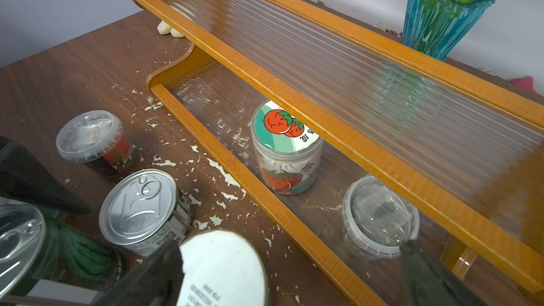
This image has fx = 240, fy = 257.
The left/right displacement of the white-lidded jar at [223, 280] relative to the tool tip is 4.8 centimetres to the left.
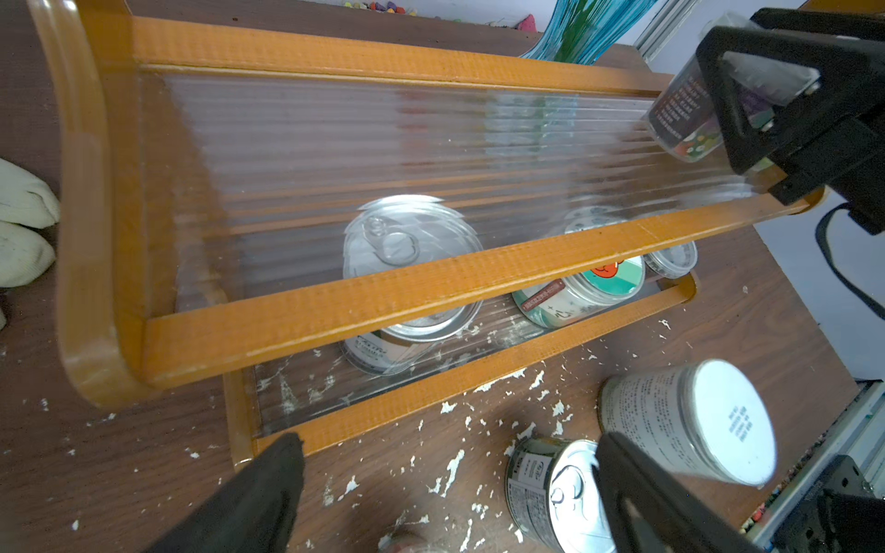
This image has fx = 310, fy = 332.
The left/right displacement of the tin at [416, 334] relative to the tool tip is 1.4 centimetres to the left.
